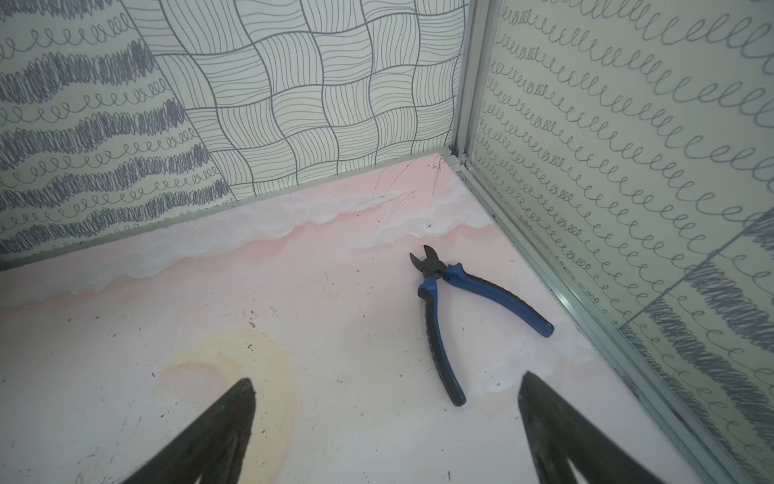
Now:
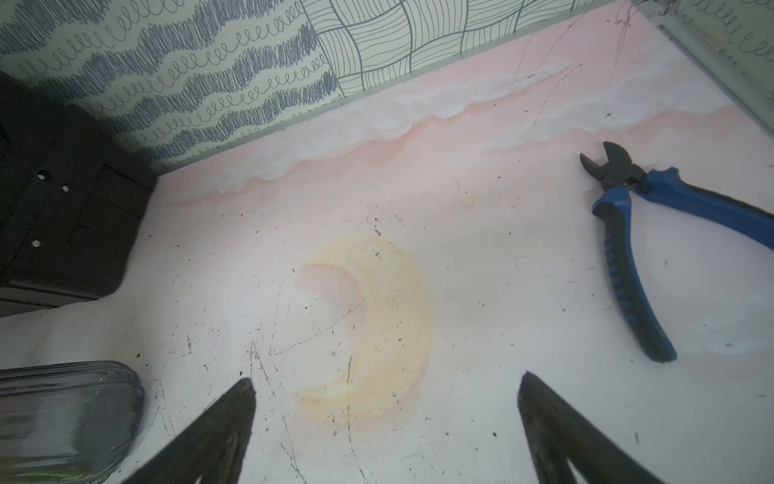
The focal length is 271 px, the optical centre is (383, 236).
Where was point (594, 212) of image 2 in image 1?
[419, 295]
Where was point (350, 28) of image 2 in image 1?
[241, 150]
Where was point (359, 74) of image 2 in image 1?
[251, 183]
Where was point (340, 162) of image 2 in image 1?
[222, 259]
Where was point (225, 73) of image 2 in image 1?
[105, 175]
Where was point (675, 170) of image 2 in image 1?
[460, 264]
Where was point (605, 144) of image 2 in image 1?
[424, 246]
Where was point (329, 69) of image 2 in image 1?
[221, 178]
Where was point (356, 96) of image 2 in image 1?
[247, 200]
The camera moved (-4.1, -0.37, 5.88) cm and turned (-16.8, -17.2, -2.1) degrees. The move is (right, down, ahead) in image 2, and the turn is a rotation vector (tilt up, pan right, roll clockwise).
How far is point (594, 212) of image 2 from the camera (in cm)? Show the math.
Match in image 1: (419, 295)
Lens distortion: small
Corrected for the turn = (419, 295) rotated by (16.8, 17.2, 2.1) degrees = (506, 219)
Shift in x = 506 - 594 = -88 px
Pixels from centre = 506 - 383 = 123 px
Depth = (focal length * move right - pixels from centre * move ahead) / shift = (271 * (-4.1) - 123 * 5.88) / (-88) = (-1111.1 - 723.24) / (-88) = -1834.34 / (-88) = 20.8 cm
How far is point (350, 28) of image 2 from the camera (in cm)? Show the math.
Match in image 1: (241, 150)
Lens distortion: small, but non-square pixels can throw off triangulation
Estimated depth ~ 31.9 cm
